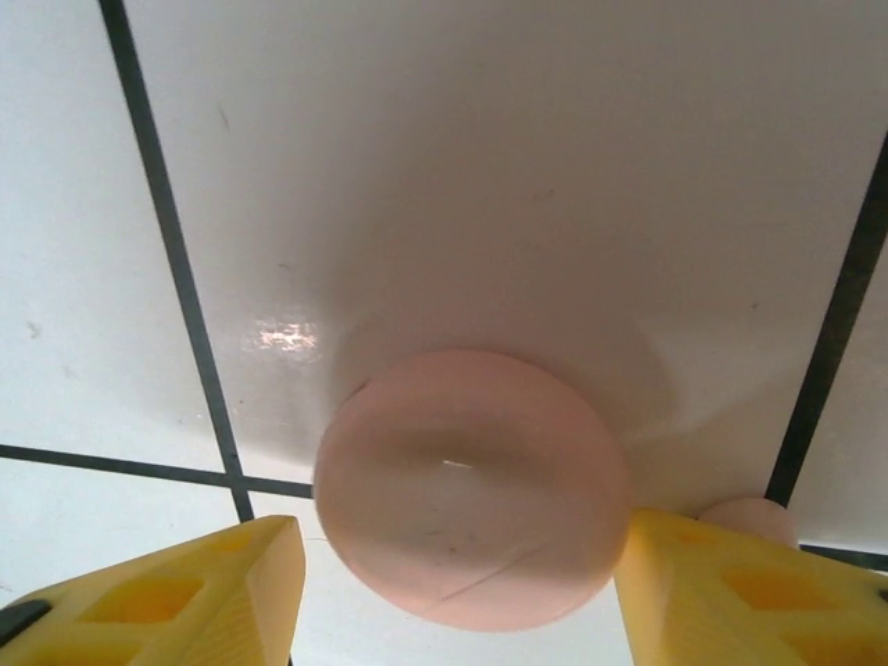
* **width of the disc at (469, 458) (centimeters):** 4.8
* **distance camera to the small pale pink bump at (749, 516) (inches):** 3.4
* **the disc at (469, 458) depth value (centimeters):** 7.3
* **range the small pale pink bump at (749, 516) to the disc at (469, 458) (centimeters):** 4.8
